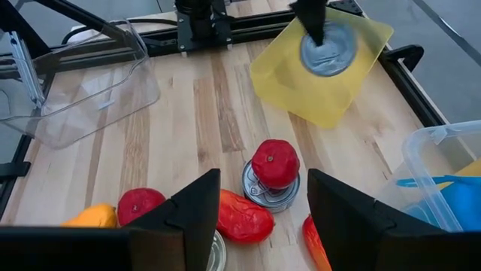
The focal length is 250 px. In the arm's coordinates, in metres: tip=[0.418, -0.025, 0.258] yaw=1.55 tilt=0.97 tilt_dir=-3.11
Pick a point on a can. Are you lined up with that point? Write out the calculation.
Can: pixel (276, 199)
Where the gripper would land, going straight down: (262, 264)
Gap right in the picture ≈ 0.022 m
Gap up in the picture ≈ 0.079 m
Picture right, in the arm's axes = (cos(yaw), sin(yaw)) = (cos(1.55), sin(1.55)) = (0.021, 1.000)
Picture up, in the arm's axes = (-sin(yaw), cos(yaw)) = (-1.000, 0.021)
Move = gap right * picture right + gap up * picture up = 0.022 * (0.021, 1.000) + 0.079 * (-1.000, 0.021) = (-0.079, 0.024) m
Target = tip + move = (0.418, -0.025) + (-0.079, 0.024) = (0.339, -0.001) m
Distance to move = sqrt((-0.079)^2 + 0.024^2) = 0.083 m
Lined up (within 0.02 m)? 0.083 >= 0.02, so no
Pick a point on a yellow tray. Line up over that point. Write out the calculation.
Yellow tray: pixel (299, 97)
Where the gripper would land, going straight down: (262, 264)
Gap right in the picture ≈ 0.072 m
Gap up in the picture ≈ 0.245 m
Picture right, in the arm's axes = (cos(yaw), sin(yaw)) = (cos(1.55), sin(1.55)) = (0.021, 1.000)
Picture up, in the arm's axes = (-sin(yaw), cos(yaw)) = (-1.000, 0.021)
Move = gap right * picture right + gap up * picture up = 0.072 * (0.021, 1.000) + 0.245 * (-1.000, 0.021) = (-0.243, 0.077) m
Target = tip + move = (0.418, -0.025) + (-0.243, 0.077) = (0.175, 0.052) m
Distance to move = sqrt((-0.243)^2 + 0.077^2) = 0.255 m
Lined up before the move (within 0.02 m)? 0.255 >= 0.02, so no
